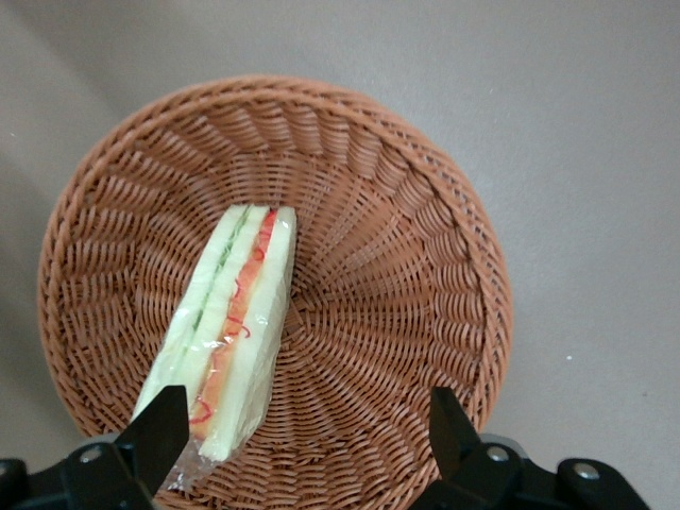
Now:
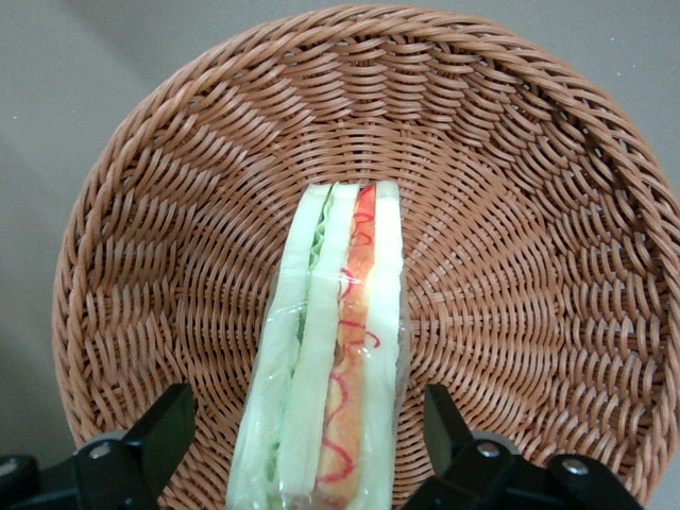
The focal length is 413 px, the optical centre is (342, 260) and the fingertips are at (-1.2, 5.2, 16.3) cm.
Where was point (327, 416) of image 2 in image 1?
[201, 382]
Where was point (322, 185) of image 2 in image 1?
[241, 206]
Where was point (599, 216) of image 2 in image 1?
[449, 244]
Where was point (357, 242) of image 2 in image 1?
[252, 257]
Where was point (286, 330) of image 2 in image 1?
[185, 322]
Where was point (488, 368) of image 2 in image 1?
[368, 353]
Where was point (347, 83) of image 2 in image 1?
[259, 128]
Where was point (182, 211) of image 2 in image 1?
[138, 219]
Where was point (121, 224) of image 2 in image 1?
[87, 230]
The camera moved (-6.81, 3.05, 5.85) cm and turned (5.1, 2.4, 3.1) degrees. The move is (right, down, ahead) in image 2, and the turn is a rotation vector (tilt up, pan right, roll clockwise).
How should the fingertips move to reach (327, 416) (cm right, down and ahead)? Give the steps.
In image 1: (201, 382)
Lens distortion: small
Without the rotation = (201, 382) rotated by (-5.1, -2.4, -3.1) degrees = (185, 434)
Shift in x = 185 - 327 = -142 px
Pixels from centre = 185 - 342 = -157 px
Depth = (focal length × move right - pixels from centre × move ahead) / shift = (413 × (-6.81) - (-157) × 5.85) / (-142) = (-2812.53 - (-918.45)) / (-142) = -1894.08 / (-142) = 13.3 cm
Right of the camera = (x - centre x) × depth / focal length = (327 - 342) × 13.3 / 413 = -0.5 cm
Down from the camera = (y - centre y) × depth / focal length = (416 - 260) × 13.3 / 413 = 5.0 cm
Offset = (right, down, depth) - fingertips = (-0.5, 5.0, 13.3) - (-1.2, 5.2, 16.3) = (0.7, -0.2, -3.0) cm
Between the fingers? maybe
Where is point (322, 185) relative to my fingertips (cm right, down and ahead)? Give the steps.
In image 1: (241, 206)
Lens distortion: small
Without the rotation = (241, 206) rotated by (-5.1, -2.4, -3.1) degrees = (221, 249)
Shift in x = 221 - 322 = -101 px
Pixels from centre = 221 - 342 = -121 px
Depth = (focal length × move right - pixels from centre × move ahead) / shift = (413 × (-6.81) - (-121) × 5.85) / (-101) = (-2812.53 - (-707.85)) / (-101) = -2104.68 / (-101) = 20.8 cm
Right of the camera = (x - centre x) × depth / focal length = (322 - 342) × 20.8 / 413 = -1.0 cm
Down from the camera = (y - centre y) × depth / focal length = (185 - 260) × 20.8 / 413 = -3.8 cm
Offset = (right, down, depth) - fingertips = (-1.0, -3.8, 20.8) - (-1.2, 5.2, 16.3) = (0.2, -9.0, 4.5) cm
Between the fingers? no
